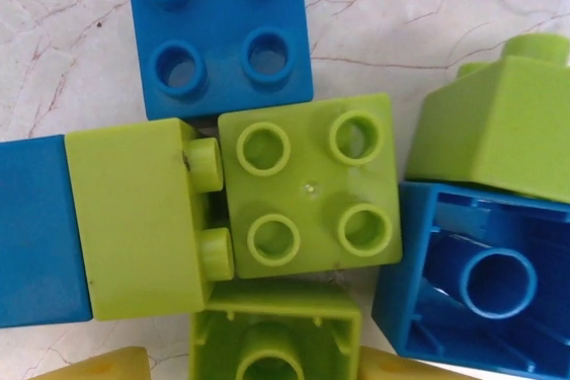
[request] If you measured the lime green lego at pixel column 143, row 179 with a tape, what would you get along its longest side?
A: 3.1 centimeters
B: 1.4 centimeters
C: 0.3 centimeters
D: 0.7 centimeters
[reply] A: 3.1 centimeters
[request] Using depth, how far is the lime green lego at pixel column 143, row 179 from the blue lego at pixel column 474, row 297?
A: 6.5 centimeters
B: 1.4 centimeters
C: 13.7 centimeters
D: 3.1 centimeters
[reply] A: 6.5 centimeters
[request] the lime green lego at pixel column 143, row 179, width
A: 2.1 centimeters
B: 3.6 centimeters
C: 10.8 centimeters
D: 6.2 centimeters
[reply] A: 2.1 centimeters
